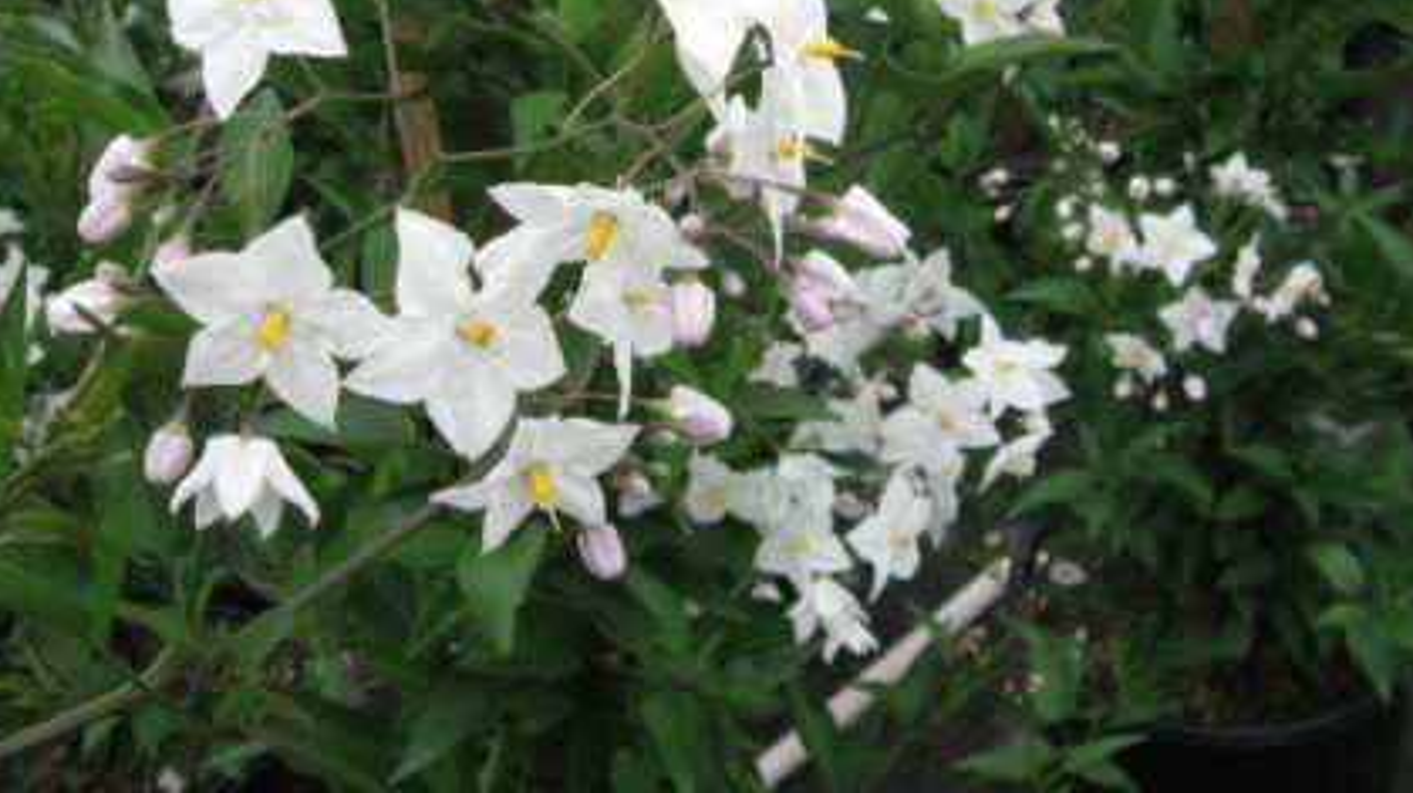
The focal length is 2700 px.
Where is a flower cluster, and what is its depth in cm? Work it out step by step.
Location: (1185, 264)
Edges: (1060, 129), (1303, 339)
Apparent size = √((1303 − 1060)² + (339 − 129)²) = 321 px
Actual size ≈ 15.7 cm
Distance = focal length × actual size ÷ apparent size = 2700 × 15.7 ÷ 321 = 132.1 cm
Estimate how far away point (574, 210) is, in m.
0.780
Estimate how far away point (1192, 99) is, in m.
1.421
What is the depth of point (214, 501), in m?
0.835
